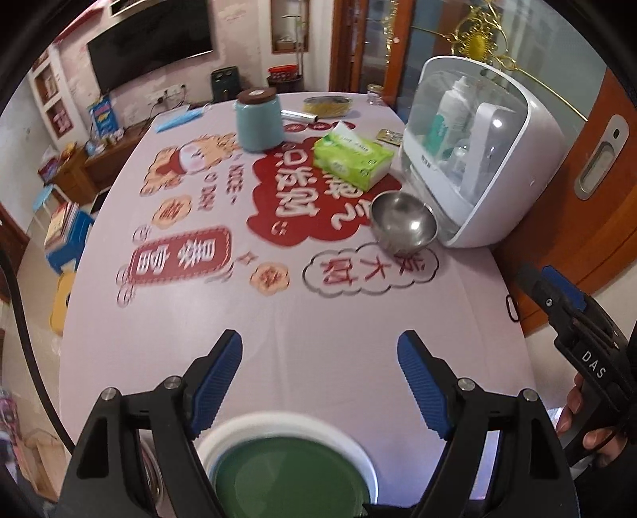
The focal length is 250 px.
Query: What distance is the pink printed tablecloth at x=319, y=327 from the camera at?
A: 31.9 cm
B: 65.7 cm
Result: A: 31.9 cm
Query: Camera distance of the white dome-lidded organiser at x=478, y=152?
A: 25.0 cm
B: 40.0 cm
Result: A: 25.0 cm
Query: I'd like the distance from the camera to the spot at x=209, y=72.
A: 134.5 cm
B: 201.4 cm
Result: A: 134.5 cm
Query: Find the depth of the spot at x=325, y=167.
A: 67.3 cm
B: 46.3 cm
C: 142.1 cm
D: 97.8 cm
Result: B: 46.3 cm
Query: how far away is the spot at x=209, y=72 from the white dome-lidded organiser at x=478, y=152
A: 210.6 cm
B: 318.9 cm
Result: A: 210.6 cm
